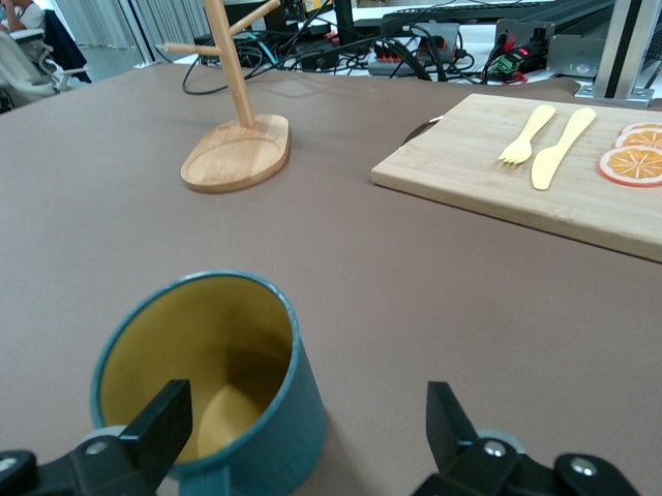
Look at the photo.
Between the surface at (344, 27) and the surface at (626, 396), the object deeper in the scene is the surface at (344, 27).
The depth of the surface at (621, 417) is 20.9 cm.
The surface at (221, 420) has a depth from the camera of 23.6 cm.
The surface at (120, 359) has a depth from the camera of 17.2 cm.
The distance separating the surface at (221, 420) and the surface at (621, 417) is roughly 21.9 cm.
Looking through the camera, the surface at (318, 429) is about 20.7 cm away.
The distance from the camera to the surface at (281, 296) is 18.4 cm.
